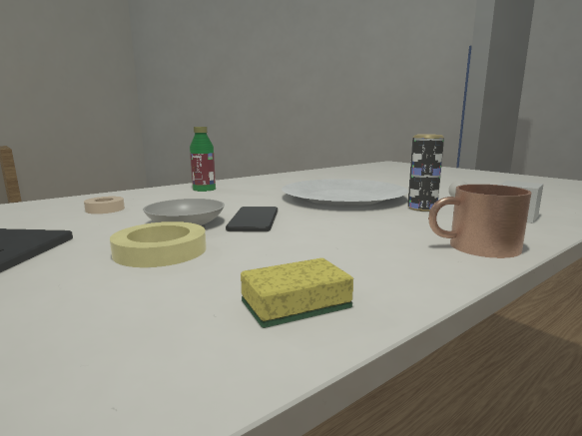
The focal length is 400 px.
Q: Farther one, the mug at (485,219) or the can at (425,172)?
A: the can
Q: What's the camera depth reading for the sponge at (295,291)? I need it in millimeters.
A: 325mm
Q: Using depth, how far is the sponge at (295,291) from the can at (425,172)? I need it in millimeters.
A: 456mm
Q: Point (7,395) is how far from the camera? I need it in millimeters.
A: 246mm
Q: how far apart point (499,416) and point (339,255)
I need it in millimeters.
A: 1095mm
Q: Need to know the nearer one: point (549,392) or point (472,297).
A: point (472,297)
